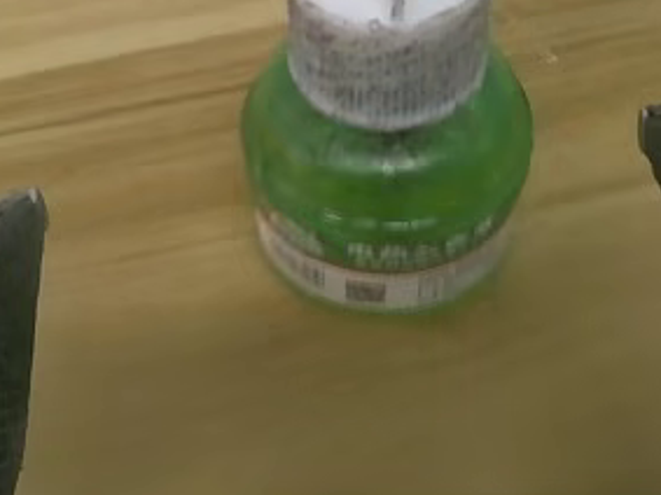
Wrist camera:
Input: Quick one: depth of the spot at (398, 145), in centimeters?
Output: Roughly 12.7 centimeters
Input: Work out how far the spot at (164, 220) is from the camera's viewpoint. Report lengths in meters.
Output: Roughly 0.171 meters
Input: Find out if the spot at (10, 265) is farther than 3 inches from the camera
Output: Yes
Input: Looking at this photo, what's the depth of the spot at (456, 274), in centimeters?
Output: Roughly 14.4 centimeters
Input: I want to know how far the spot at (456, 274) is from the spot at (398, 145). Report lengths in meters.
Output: Roughly 0.026 meters
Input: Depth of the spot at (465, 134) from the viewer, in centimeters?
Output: Roughly 12.9 centimeters
